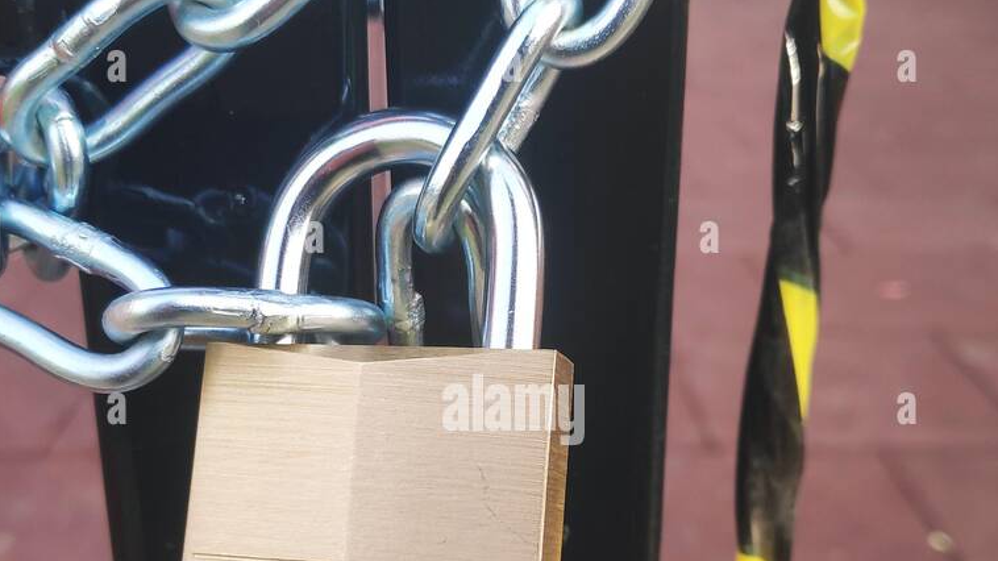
The physical width of the padlock shackle comes out to 3.5 centimeters.
